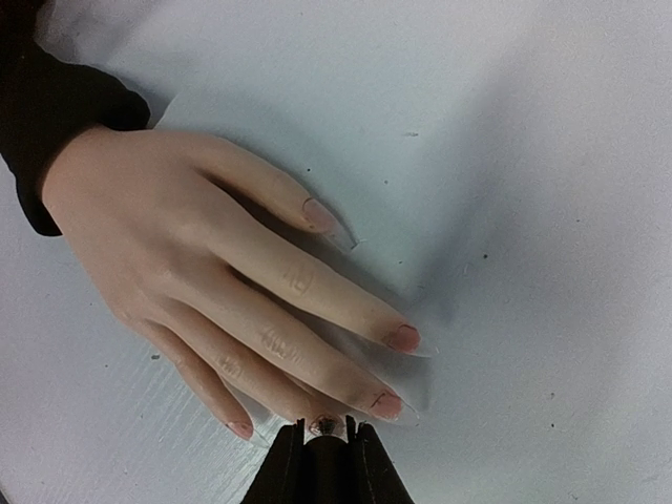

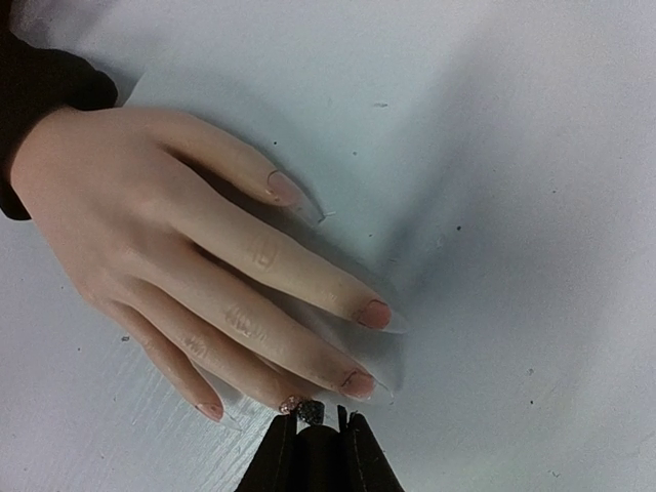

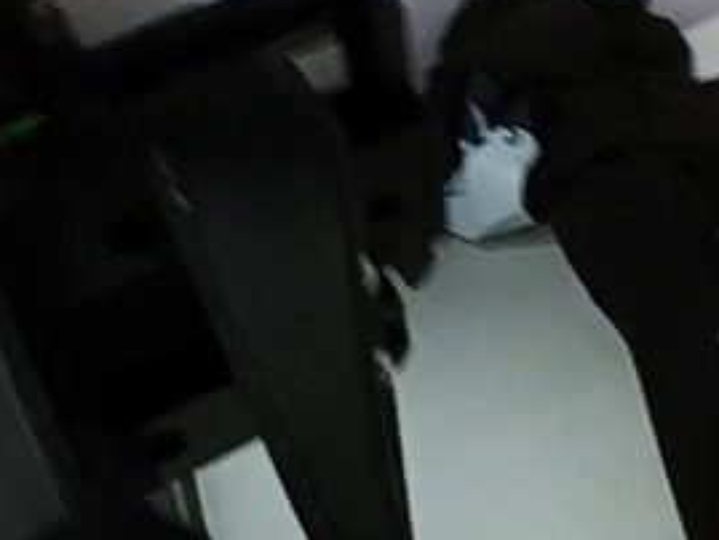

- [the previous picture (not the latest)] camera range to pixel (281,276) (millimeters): 109
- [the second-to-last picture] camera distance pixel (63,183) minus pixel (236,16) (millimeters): -39
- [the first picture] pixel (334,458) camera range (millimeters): 75
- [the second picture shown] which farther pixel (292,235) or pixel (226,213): pixel (292,235)
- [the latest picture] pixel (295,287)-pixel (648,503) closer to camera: pixel (295,287)
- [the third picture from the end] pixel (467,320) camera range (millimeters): 129
